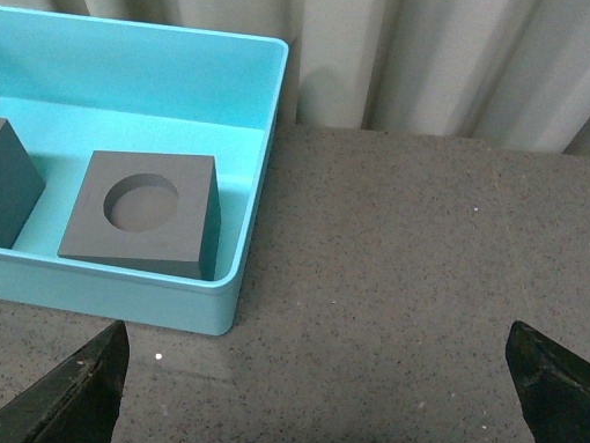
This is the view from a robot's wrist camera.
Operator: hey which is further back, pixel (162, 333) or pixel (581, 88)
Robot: Pixel (581, 88) is further away.
